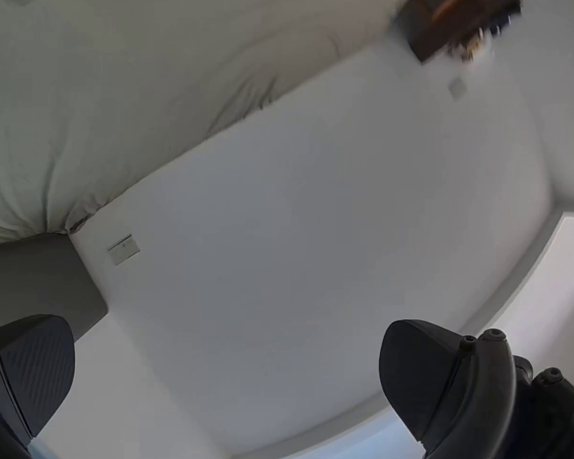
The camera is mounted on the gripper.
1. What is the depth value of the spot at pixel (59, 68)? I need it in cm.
26.2 centimeters
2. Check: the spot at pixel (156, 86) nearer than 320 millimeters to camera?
No
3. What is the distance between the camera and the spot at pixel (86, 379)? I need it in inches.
33.4 inches
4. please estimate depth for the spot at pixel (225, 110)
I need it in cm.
97.8 centimeters
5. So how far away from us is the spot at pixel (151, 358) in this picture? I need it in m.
1.312 meters
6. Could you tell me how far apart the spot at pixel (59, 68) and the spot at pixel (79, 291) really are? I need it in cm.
114.8 centimeters
